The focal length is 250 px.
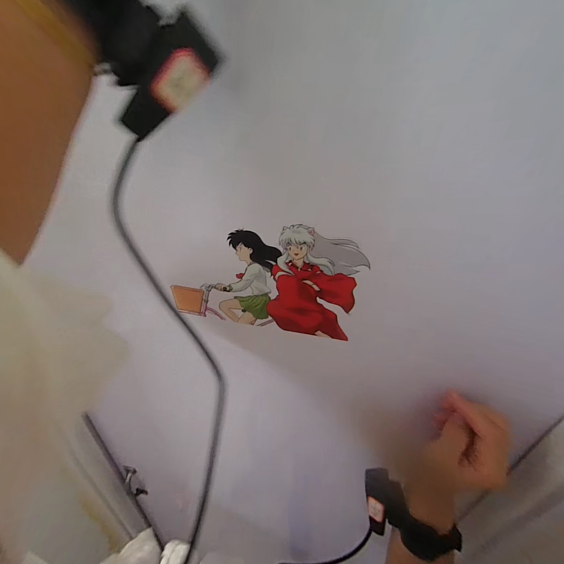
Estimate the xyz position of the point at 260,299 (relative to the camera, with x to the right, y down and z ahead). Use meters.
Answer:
(-0.023, 0.018, 0.259)

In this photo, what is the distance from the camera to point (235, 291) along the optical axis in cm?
26.0

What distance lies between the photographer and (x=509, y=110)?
0.308 meters

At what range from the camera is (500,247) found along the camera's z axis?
34.1 centimetres

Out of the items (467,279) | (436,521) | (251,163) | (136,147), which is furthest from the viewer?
(467,279)

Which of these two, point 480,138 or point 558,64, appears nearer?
point 558,64

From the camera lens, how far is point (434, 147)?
14.98 inches

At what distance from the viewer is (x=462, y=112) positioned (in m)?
0.344

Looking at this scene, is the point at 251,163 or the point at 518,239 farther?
the point at 518,239

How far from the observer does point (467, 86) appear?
32.6cm

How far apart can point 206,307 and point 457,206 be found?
396mm

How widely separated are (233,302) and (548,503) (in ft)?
1.347

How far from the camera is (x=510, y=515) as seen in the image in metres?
0.311

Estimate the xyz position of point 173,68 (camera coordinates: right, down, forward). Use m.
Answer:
(-0.059, -0.116, 0.138)

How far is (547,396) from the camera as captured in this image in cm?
27.9

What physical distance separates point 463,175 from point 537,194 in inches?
3.76

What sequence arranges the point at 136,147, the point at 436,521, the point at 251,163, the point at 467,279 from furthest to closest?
the point at 467,279 → the point at 436,521 → the point at 251,163 → the point at 136,147

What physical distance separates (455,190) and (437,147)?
0.233 ft

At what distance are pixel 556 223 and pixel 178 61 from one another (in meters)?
0.400

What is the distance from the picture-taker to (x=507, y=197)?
334mm

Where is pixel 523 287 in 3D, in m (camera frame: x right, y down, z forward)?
(0.299, 0.007, 0.313)

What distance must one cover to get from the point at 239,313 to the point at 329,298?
9.9 centimetres
